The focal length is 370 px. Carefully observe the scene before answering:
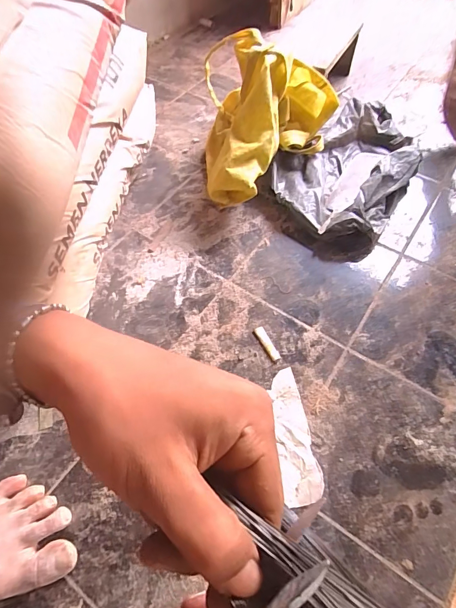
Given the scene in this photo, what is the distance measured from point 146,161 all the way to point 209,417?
708mm

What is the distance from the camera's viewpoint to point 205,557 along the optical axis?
12.8 cm

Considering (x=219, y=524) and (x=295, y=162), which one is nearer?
(x=219, y=524)

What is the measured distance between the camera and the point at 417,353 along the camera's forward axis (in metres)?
0.507

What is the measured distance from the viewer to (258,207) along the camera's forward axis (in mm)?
672

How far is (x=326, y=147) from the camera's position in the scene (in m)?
0.727

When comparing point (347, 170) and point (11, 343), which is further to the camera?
point (347, 170)

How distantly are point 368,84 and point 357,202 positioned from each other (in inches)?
19.09

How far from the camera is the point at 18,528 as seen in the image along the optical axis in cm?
38.9

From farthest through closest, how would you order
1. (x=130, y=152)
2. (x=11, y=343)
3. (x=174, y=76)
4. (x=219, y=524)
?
(x=174, y=76) → (x=130, y=152) → (x=11, y=343) → (x=219, y=524)

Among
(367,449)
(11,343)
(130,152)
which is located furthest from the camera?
(130,152)

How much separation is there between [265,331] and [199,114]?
1.866 feet

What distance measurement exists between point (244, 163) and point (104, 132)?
217mm

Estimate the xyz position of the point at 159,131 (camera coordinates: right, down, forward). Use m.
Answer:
(-0.149, -0.375, 0.808)

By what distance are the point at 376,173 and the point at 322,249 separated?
6.01 inches

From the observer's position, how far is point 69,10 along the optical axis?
13.68 inches

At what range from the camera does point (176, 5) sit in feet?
3.337

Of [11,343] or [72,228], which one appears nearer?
[11,343]

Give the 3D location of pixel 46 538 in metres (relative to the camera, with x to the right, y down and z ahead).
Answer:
(-0.194, 0.250, 0.397)

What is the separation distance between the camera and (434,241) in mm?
616

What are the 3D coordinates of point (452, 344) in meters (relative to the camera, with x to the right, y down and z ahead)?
(0.310, 0.056, 0.513)

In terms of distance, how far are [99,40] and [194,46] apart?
0.765m

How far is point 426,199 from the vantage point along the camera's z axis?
680mm
